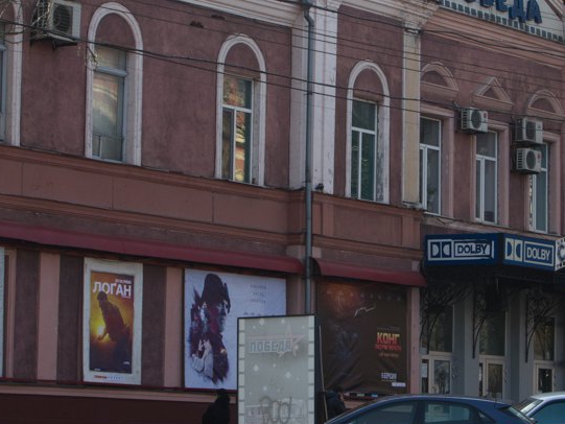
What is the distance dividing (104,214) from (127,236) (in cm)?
61

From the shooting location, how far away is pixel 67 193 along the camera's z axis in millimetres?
28963

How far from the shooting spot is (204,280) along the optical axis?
102ft

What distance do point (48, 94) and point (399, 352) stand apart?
379 inches

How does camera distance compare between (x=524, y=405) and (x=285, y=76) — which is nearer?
(x=524, y=405)

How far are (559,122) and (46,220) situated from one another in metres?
14.8

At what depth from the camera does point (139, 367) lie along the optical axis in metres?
30.1

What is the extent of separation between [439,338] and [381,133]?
4.62 metres

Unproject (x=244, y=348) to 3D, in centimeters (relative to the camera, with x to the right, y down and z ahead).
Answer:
(-50, 183, 2358)

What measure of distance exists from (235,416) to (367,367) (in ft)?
11.2

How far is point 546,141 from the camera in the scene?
39218mm

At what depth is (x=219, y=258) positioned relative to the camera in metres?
31.1

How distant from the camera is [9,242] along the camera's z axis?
27.9m

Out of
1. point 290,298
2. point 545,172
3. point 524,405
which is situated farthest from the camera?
point 545,172

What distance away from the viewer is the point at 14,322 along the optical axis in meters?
28.2

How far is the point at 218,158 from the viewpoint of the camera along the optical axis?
3181 cm

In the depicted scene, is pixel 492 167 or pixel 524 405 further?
pixel 492 167

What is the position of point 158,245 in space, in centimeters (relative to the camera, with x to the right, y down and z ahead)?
(-213, 58, 3023)

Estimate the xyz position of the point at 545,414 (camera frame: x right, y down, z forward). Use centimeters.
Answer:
(394, 303, 2605)

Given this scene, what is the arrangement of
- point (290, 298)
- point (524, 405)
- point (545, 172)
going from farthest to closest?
point (545, 172) → point (290, 298) → point (524, 405)

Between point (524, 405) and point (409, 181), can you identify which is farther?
point (409, 181)

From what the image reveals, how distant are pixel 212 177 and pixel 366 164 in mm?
4383

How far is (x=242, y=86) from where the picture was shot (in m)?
32.5
